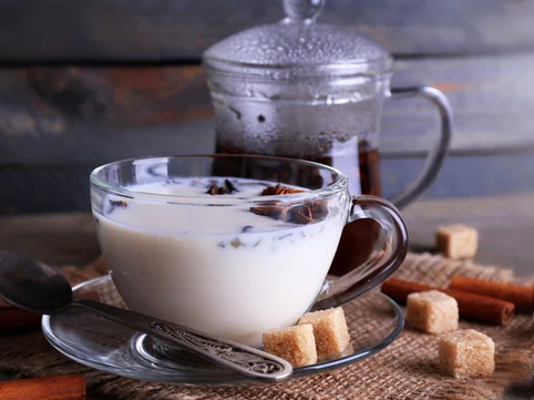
Which is further into the scene, the glass cup or point (90, 75)? Tell me briefly. Answer: I'd go with point (90, 75).
Which is further into the scene, the glass saucer or the glass teapot? Tell me briefly. Answer: I'd go with the glass teapot.
Which is further into the scene, point (54, 164) or point (355, 62)? Tell me briefly. Answer: I'd go with point (54, 164).
Which is further into the scene, the teapot glass lid or point (201, 256)? Tell me briefly. Answer: I'd go with the teapot glass lid.
Distance of the cinnamon stick at (462, 298) from camera < 11 inches? Reply YES or NO. Answer: NO
